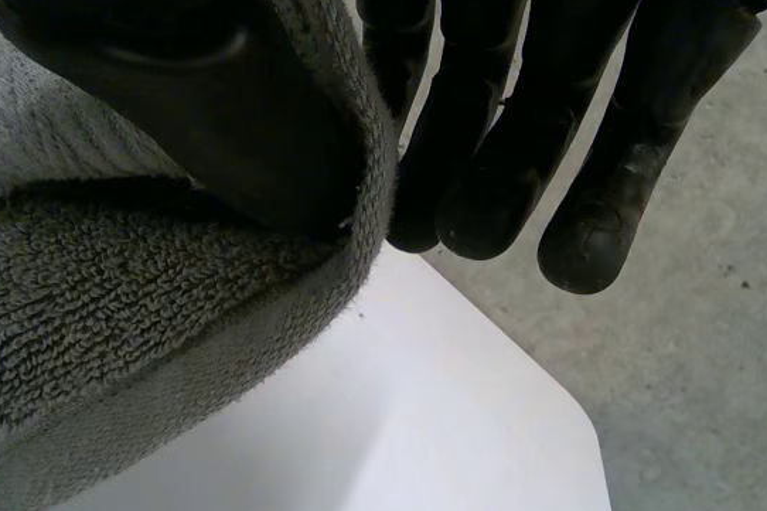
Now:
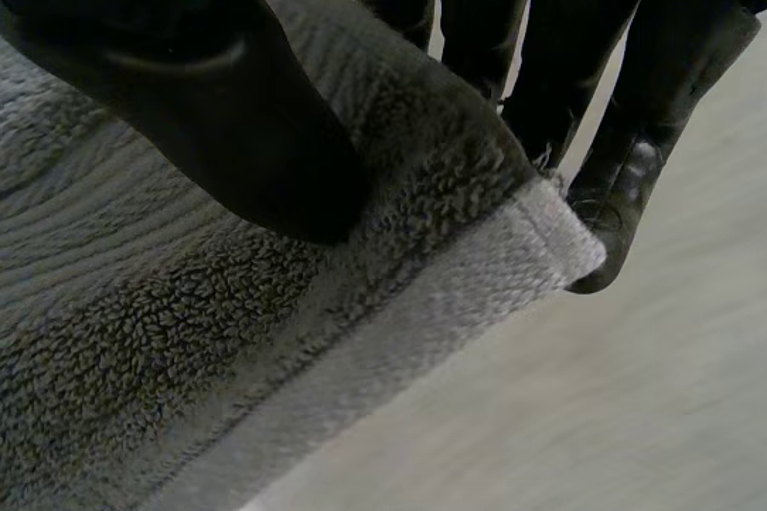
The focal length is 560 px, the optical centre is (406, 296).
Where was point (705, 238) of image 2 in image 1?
out of view
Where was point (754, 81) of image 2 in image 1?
out of view
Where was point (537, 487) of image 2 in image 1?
out of view
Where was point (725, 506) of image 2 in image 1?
out of view
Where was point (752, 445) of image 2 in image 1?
out of view
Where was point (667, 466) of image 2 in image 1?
out of view
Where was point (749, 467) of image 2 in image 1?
out of view
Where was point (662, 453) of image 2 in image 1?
out of view
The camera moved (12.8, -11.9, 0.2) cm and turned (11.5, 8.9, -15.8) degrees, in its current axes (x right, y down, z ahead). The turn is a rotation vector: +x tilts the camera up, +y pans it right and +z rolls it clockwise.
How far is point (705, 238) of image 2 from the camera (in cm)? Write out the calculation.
In image 1: out of view, so can't triangulate
Estimated depth ≈ 51.6 cm
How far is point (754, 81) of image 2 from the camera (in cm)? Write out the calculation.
In image 1: out of view, so can't triangulate
Estimated depth ≈ 48.3 cm
